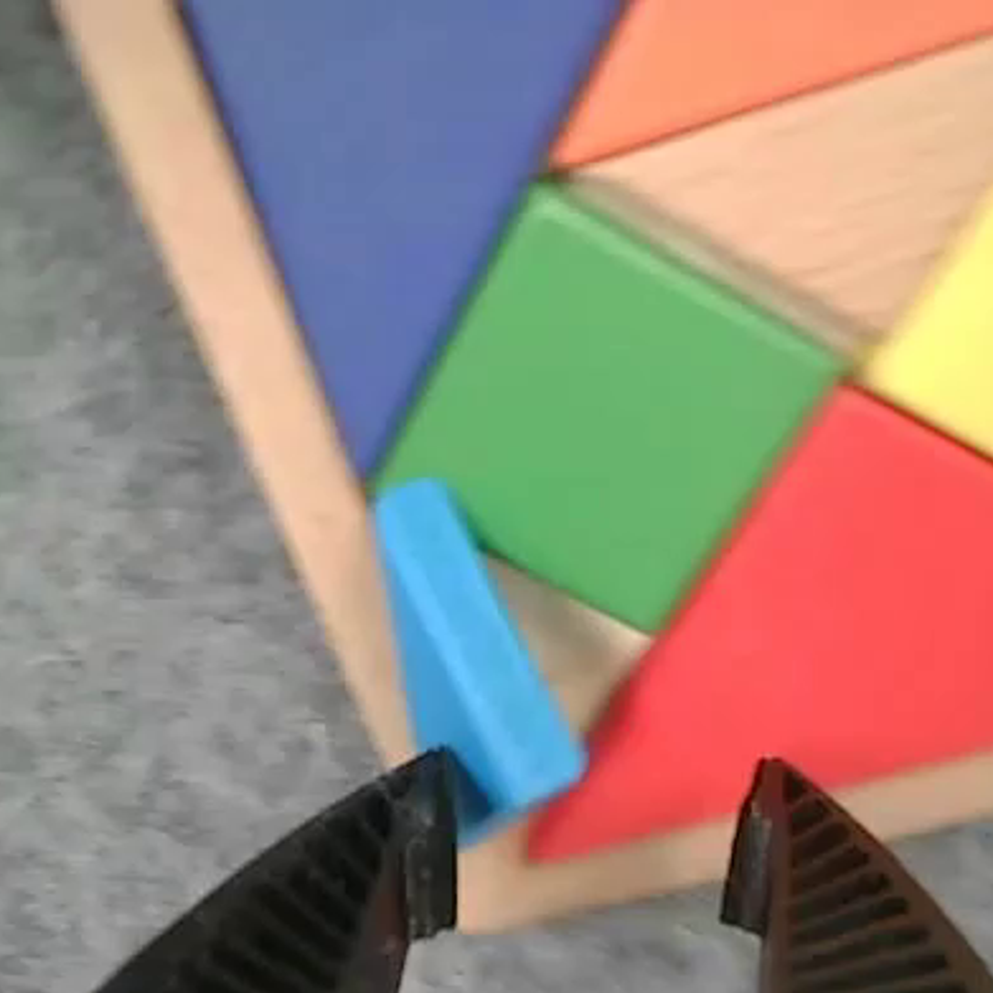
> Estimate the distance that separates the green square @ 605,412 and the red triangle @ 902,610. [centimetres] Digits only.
4.1
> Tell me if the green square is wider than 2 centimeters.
Yes
